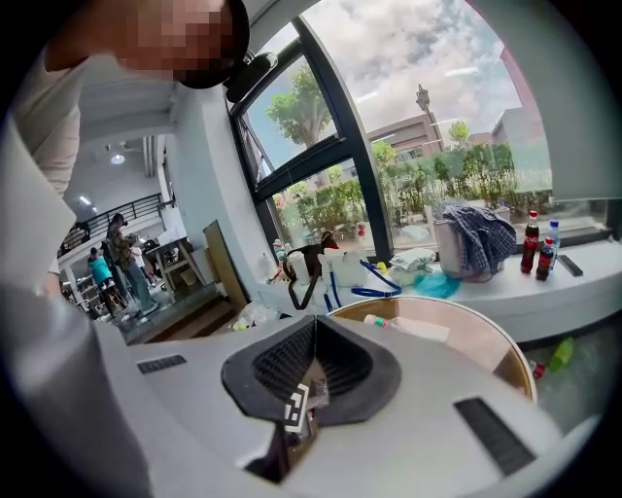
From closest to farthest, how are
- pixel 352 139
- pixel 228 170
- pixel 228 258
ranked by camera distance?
1. pixel 352 139
2. pixel 228 170
3. pixel 228 258

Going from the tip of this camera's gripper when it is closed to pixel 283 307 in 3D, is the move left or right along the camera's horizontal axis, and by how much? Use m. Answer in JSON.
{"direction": "left", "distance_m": 0.238}

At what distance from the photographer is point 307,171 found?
831mm

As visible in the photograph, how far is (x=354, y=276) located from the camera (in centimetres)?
64.6

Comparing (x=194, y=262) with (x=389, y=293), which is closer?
(x=389, y=293)

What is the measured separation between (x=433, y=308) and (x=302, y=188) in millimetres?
1096

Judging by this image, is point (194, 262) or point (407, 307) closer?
point (407, 307)

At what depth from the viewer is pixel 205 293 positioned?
1.697 m

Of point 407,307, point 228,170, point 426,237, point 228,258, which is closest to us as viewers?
point 407,307

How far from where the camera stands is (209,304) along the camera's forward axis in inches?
58.30

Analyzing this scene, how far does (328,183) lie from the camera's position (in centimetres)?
98.6

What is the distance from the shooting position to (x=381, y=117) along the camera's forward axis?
21.30 inches

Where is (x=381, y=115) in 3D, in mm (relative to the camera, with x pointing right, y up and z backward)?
(322, 634, -535)

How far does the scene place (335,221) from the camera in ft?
3.657

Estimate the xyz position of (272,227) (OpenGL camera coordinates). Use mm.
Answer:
(-381, 168, -1280)

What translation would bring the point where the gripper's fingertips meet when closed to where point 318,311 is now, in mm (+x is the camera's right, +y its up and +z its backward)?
(27, -350, -743)

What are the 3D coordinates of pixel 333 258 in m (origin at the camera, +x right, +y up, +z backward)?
(0.086, -0.057, -0.666)

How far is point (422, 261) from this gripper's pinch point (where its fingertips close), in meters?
0.607

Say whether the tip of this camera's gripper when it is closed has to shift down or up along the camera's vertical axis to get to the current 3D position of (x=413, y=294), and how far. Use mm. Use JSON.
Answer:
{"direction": "down", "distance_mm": 136}

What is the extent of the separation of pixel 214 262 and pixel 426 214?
2155 millimetres

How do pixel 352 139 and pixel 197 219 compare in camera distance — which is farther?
pixel 197 219

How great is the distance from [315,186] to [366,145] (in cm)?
52.5

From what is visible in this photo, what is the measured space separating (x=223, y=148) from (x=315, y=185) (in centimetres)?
82.8

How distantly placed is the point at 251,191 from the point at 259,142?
435 mm

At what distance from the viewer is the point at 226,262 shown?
1.370 meters

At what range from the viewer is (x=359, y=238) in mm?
1091

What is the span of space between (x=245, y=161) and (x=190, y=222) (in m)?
1.657
